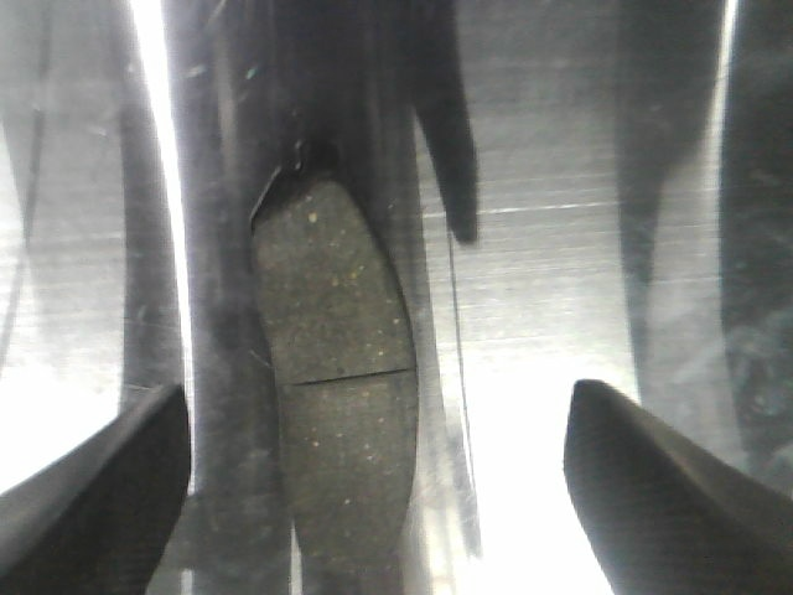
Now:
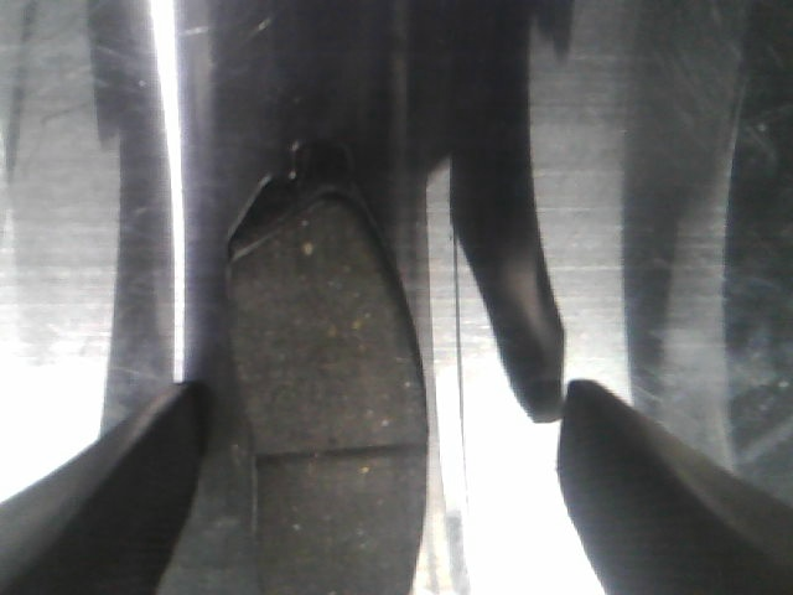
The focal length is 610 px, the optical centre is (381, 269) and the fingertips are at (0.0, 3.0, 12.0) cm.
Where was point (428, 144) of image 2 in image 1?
[404, 135]
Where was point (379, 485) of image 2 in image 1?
[380, 405]
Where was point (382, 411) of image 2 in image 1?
[378, 344]
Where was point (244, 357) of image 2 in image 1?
[268, 306]
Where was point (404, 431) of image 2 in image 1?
[396, 360]
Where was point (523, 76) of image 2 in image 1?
[459, 81]
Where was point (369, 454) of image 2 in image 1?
[370, 380]
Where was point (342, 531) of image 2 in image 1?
[352, 445]
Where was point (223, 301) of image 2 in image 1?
[246, 268]
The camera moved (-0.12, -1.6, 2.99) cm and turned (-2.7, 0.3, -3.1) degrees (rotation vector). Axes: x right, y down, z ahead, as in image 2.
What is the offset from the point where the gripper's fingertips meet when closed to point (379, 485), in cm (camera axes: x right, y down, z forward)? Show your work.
Match in image 1: (380, 405)
Lens distortion: small
With the camera's turn undone = (380, 405) rotated by (2.7, -0.3, 3.1) degrees = (370, 375)
Shift in y = 375 − 485 = -110 px
Pixels from centre = 375 − 269 = 106 px
Depth = (focal length × move down − pixels from centre × move ahead) / shift = (610 × (-1.6) − 106 × 2.99) / (-110) = (-976 − 316.94) / (-110) = -1292.94 / (-110) = 11.8 cm
Right of the camera = (x − centre x) × depth / focal length = (379 − 381) × 11.8 / 610 = 0.0 cm
Down from the camera = (y − centre y) × depth / focal length = (485 − 269) × 11.8 / 610 = 4.2 cm
From the fingertips = (right, down, depth) − fingertips = (0.0, 4.2, 11.8) − (0.0, 3.0, 12.0) = (0.0, 1.2, -0.2) cm
Would the fingertips close on that exact spot? yes
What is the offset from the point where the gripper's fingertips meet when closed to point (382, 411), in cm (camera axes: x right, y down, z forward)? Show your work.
Match in image 1: (378, 344)
Lens distortion: small
With the camera's turn undone = (378, 344) rotated by (2.7, -0.3, 3.1) degrees = (372, 315)
Shift in y = 315 − 411 = -96 px
Pixels from centre = 315 − 269 = 46 px
Depth = (focal length × move down − pixels from centre × move ahead) / shift = (610 × (-1.6) − 46 × 2.99) / (-96) = (-976 − 137.54) / (-96) = -1113.54 / (-96) = 11.6 cm
Right of the camera = (x − centre x) × depth / focal length = (382 − 381) × 11.6 / 610 = 0.0 cm
Down from the camera = (y − centre y) × depth / focal length = (411 − 269) × 11.6 / 610 = 2.7 cm
From the fingertips = (right, down, depth) − fingertips = (0.0, 2.7, 11.6) − (0.0, 3.0, 12.0) = (0.0, -0.3, -0.4) cm
Would the fingertips close on that exact spot? yes
